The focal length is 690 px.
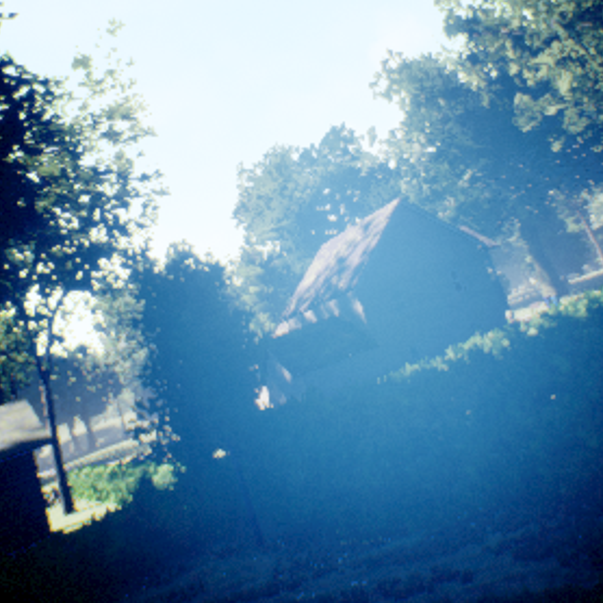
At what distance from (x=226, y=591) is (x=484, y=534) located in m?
9.62

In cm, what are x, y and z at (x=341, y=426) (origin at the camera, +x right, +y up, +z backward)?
(92, -265, -1639)

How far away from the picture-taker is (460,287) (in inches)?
1962

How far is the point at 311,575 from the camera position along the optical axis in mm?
10271

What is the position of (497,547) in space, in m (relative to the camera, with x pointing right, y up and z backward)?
(1.95, -2.35, -7.40)

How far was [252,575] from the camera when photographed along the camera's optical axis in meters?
17.8

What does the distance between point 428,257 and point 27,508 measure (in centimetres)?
2625

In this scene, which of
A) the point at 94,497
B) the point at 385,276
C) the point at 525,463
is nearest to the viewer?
the point at 525,463

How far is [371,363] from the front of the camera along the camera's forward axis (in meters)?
41.1

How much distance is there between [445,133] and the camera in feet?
245

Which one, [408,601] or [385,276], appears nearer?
[408,601]

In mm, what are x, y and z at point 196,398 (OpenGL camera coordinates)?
(-2908, -2498, -20251)

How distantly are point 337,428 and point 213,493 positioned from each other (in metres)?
9.14

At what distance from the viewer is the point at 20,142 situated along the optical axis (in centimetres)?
2537

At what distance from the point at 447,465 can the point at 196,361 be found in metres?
8.07

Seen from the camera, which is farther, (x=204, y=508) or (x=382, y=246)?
(x=382, y=246)

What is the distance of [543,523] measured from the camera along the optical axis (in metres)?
8.63

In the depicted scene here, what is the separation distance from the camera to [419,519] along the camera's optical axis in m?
14.2

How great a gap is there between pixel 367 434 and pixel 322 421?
2.12m

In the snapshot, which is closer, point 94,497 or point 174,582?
point 174,582

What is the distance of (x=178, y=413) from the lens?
20.1 metres

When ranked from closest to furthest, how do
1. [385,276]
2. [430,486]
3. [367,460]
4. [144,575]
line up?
[430,486] → [367,460] → [144,575] → [385,276]

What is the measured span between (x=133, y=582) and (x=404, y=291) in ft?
83.1
